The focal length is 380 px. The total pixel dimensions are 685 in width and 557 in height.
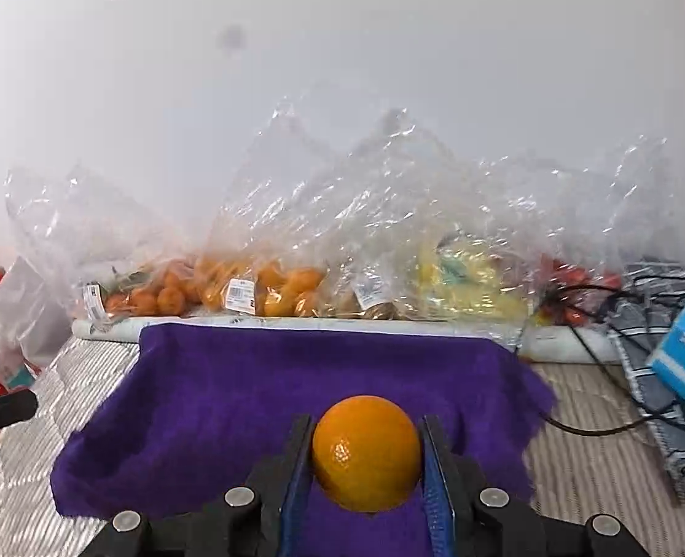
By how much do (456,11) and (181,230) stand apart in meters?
0.435

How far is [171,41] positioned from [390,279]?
1.377 feet

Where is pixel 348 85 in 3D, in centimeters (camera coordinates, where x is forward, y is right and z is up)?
(39.4, 0.4, 22.3)

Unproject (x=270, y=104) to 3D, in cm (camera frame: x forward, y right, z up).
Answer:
(41.9, -8.9, 21.2)

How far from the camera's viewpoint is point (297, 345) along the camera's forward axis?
0.339 meters

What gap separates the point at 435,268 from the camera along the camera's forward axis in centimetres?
34.8

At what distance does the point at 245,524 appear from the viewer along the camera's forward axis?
66 mm

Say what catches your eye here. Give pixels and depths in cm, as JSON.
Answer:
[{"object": "glossy round orange", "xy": [367, 453], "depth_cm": 9.1}]

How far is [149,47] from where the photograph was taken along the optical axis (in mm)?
394

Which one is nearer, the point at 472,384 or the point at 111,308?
the point at 472,384

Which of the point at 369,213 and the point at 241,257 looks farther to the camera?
the point at 241,257

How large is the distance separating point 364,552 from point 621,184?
0.424 meters

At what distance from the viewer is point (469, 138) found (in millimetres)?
397

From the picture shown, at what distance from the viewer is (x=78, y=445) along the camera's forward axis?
0.794 feet

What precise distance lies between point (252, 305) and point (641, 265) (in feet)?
1.593

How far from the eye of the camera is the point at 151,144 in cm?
46.4

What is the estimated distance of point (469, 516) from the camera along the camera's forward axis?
6.5 centimetres

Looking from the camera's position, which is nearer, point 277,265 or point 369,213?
point 369,213
